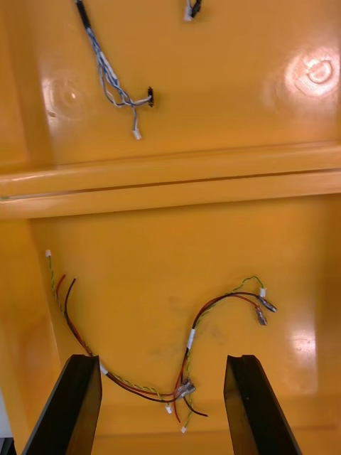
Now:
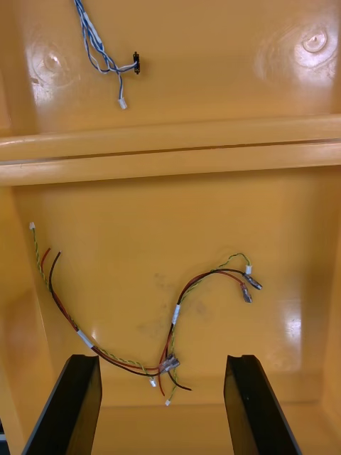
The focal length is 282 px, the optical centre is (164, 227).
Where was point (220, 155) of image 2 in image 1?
[236, 185]
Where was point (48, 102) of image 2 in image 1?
[65, 135]
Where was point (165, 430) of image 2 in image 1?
out of view
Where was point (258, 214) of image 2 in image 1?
[270, 237]
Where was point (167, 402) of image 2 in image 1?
[183, 429]
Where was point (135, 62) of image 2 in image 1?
[149, 96]
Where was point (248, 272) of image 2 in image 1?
[262, 295]
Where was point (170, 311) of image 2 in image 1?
[185, 335]
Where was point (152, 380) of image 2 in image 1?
[167, 407]
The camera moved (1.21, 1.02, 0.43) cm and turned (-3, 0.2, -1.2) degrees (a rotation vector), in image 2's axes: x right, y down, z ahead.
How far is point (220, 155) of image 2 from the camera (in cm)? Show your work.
Match in image 1: (236, 185)
Lens distortion: small
Without the rotation = (236, 185) rotated by (3, -0.2, 1.2) degrees = (237, 171)
Parallax in x = 237 - 220 = 17 px
Pixels from centre = 237 - 164 = 73 px
Depth = (focal length * move right - pixels from centre * move ahead) / parallax = (282 * 1.21 - 73 * 0.43) / 17 = (341.22 - 31.39) / 17 = 309.83 / 17 = 18.2 cm
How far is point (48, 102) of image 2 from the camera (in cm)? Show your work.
Match in image 1: (65, 135)
Lens distortion: small
Without the rotation = (65, 135) rotated by (3, -0.2, 1.2) degrees = (64, 116)
Parallax in x = 64 - 48 = 16 px
Pixels from centre = 64 - 164 = -100 px
Depth = (focal length * move right - pixels from centre * move ahead) / parallax = (282 * 1.21 - (-100) * 0.43) / 16 = (341.22 - (-43)) / 16 = 384.22 / 16 = 24.0 cm
